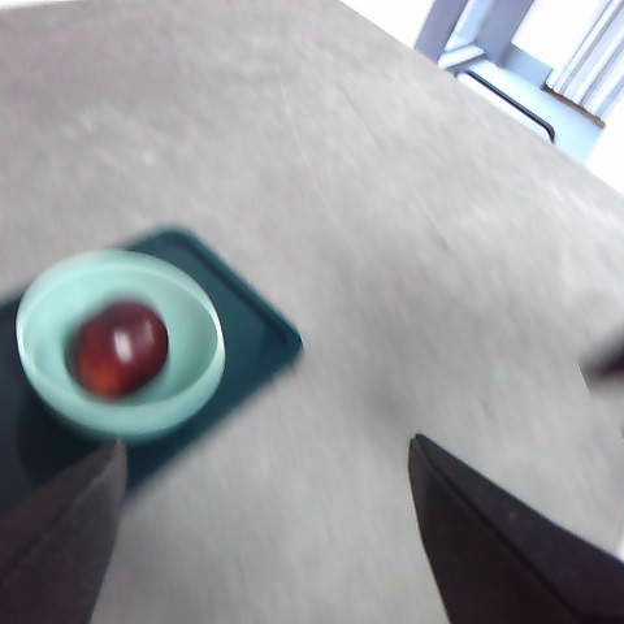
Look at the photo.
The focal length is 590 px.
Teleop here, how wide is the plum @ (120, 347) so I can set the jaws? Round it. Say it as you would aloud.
six centimetres
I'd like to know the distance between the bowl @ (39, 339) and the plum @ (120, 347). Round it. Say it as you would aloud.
six centimetres
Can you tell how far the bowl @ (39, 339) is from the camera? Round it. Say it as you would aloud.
thirty-seven centimetres
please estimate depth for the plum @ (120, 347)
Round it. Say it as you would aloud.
thirty-five centimetres
